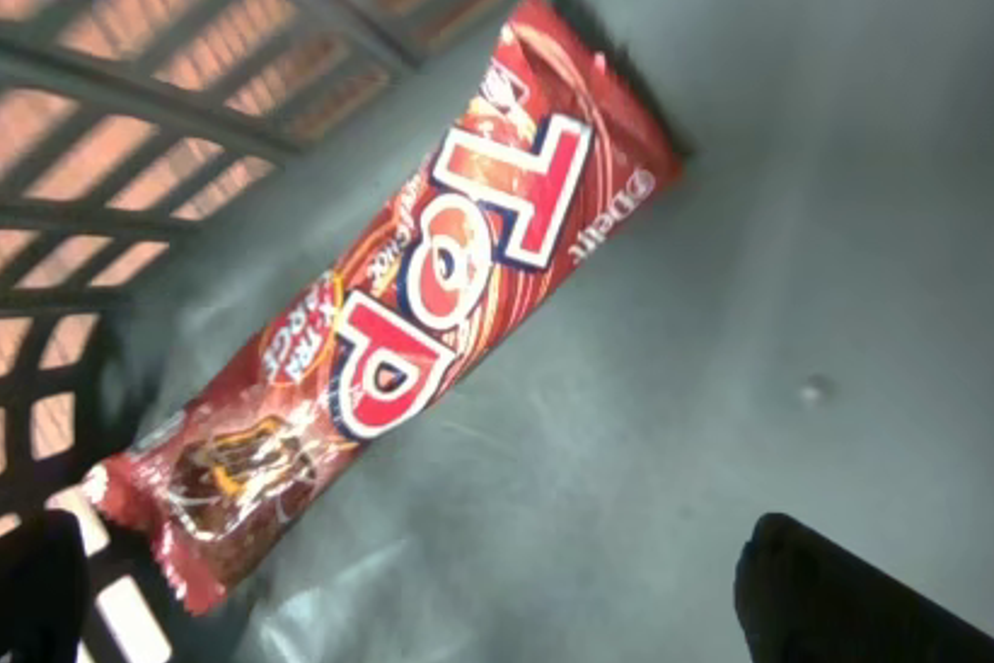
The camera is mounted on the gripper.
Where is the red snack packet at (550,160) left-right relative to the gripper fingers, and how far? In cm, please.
3.1 right
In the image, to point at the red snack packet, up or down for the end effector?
up
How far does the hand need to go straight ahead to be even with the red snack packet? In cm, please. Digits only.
9.4
